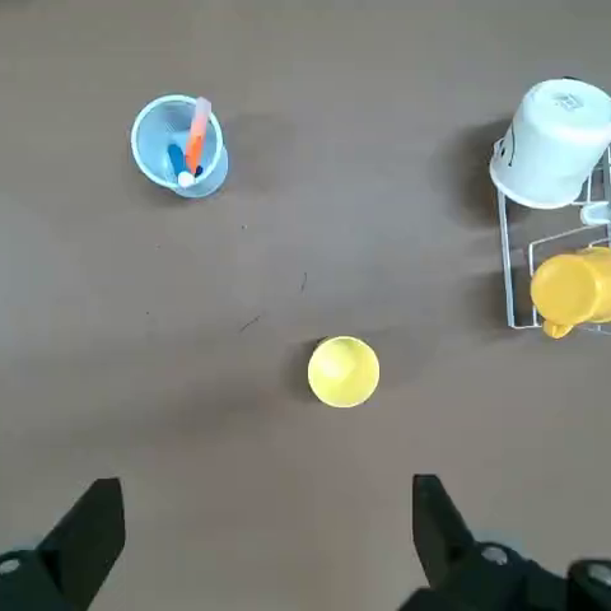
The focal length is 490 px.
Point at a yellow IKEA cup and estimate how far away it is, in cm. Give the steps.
Pixel: (587, 285)
Endpoints: (574, 254), (596, 322)
Size in pixels = sqrt((596 - 574)^2 + (322 - 254)^2) = 71 px
Real size: about 6.6 cm
Distance = focal length * real size / size in pixels = 490 * 6.6 / 71 = 45.5 cm
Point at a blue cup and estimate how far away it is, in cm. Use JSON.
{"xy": [163, 121], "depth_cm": 51.2}
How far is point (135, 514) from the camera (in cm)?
61.7
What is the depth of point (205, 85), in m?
0.570
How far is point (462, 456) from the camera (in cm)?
61.6
